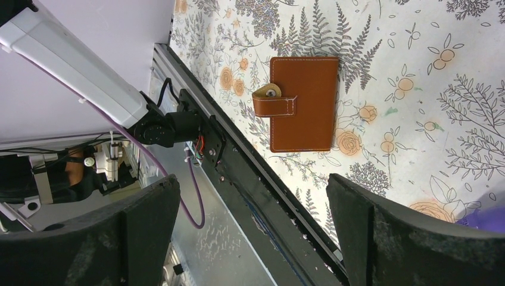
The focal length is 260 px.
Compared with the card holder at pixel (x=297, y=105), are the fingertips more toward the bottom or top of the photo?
The fingertips are nearer the bottom of the photo than the card holder at pixel (x=297, y=105).

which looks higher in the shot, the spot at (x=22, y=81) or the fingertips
In the shot, the spot at (x=22, y=81) appears higher than the fingertips.

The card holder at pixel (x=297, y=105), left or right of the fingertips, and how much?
For the card holder at pixel (x=297, y=105): 0.047 meters to the right.

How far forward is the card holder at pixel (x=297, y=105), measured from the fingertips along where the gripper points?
Estimated 0.131 meters.

